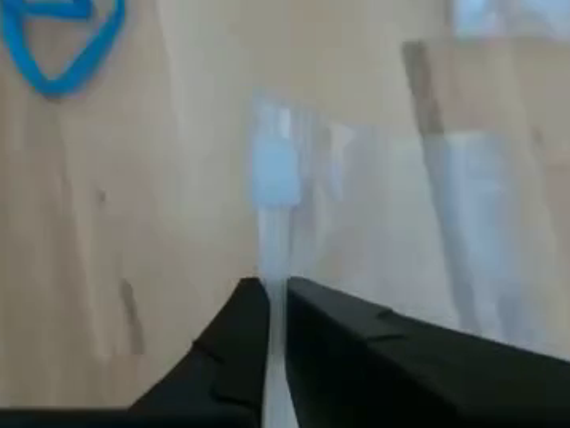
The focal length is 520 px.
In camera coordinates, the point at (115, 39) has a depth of 18.6 cm.
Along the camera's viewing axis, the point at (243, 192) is 19.0 cm out.
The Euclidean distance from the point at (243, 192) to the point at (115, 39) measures 7.5 cm.
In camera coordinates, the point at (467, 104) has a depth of 20.7 cm.
